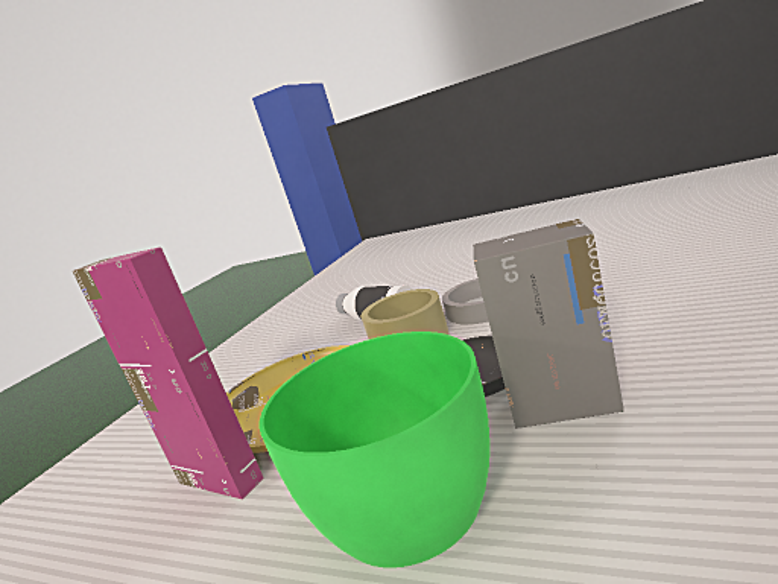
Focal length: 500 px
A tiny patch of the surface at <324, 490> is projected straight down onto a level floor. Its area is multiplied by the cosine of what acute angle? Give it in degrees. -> 88
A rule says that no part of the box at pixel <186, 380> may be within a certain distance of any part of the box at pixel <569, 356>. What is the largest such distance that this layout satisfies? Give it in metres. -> 0.208
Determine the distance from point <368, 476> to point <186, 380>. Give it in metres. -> 0.180
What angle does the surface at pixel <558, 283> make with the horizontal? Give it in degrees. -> 90
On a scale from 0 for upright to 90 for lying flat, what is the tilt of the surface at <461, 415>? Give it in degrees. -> 1
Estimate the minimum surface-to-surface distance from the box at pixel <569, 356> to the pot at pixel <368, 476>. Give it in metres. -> 0.032
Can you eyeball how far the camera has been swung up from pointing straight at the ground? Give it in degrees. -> 73
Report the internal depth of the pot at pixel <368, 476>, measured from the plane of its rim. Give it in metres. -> 0.093
